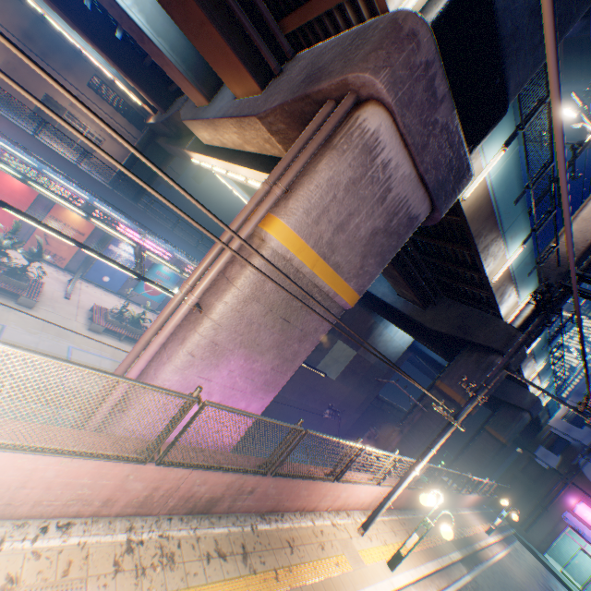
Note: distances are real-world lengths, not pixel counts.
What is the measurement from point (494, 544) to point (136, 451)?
73.9 feet

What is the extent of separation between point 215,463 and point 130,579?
5.32 ft

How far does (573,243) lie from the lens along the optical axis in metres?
14.7

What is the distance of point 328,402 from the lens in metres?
26.2

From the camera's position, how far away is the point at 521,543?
21.9m

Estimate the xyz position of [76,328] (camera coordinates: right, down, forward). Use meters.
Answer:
(-13.10, 1.96, 17.66)

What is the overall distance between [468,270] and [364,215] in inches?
330

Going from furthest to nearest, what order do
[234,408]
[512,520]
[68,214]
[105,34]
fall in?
[512,520], [68,214], [105,34], [234,408]

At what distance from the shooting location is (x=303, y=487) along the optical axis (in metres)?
6.84

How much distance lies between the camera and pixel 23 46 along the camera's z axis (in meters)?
29.9

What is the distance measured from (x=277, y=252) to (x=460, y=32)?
209 inches

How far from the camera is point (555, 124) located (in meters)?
1.43

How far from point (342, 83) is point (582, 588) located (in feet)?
115

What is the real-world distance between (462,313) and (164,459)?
51.9 ft

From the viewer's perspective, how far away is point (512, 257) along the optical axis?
12.0 metres

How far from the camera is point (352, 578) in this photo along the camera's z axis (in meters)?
6.64

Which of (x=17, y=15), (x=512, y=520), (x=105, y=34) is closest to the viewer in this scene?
(x=105, y=34)

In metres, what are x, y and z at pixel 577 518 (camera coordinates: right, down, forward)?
(21.51, 17.00, 22.53)

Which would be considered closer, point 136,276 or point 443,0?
point 443,0

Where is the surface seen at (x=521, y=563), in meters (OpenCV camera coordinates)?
(13.37, 15.89, 17.50)

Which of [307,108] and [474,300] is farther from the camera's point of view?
[474,300]

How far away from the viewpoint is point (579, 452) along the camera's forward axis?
23.7 metres

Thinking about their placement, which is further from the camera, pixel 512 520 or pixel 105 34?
pixel 512 520
